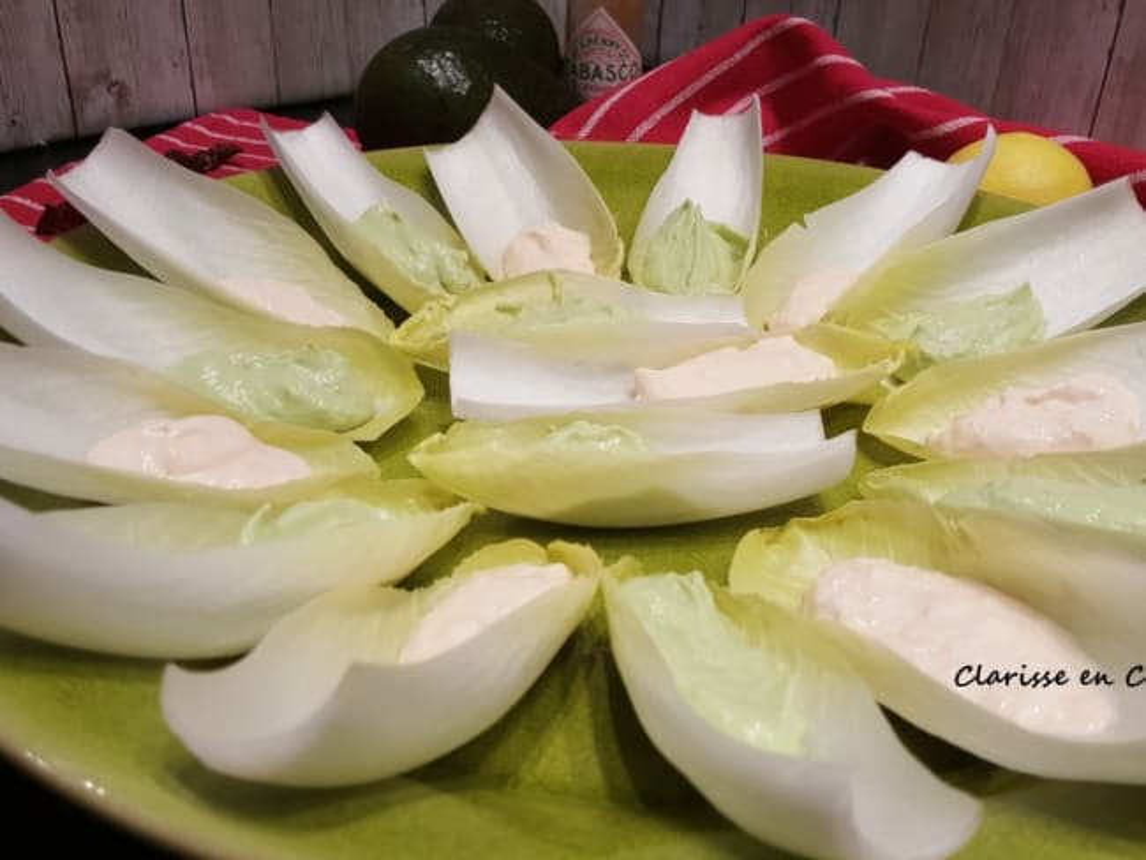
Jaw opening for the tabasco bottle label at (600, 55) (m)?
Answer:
Approx. 0.041 m.
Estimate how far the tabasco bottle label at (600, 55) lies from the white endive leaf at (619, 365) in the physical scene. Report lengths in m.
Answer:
Approx. 0.338 m.
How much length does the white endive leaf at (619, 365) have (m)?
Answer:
Approx. 0.126 m.
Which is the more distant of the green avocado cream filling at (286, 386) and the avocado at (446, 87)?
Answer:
The avocado.
